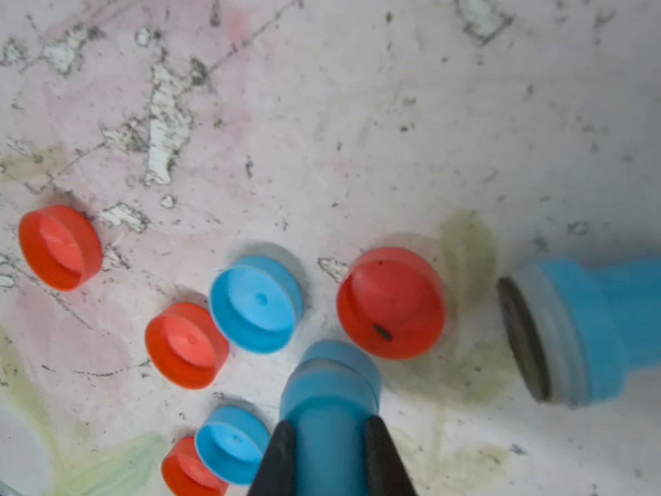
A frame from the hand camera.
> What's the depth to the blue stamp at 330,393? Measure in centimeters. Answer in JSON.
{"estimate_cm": 9.6}
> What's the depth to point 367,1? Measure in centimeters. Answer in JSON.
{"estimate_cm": 7.5}
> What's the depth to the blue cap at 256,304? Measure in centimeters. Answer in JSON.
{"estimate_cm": 11.1}
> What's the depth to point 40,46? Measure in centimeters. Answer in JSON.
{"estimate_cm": 10.0}
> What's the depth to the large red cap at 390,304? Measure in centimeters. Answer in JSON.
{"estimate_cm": 9.7}
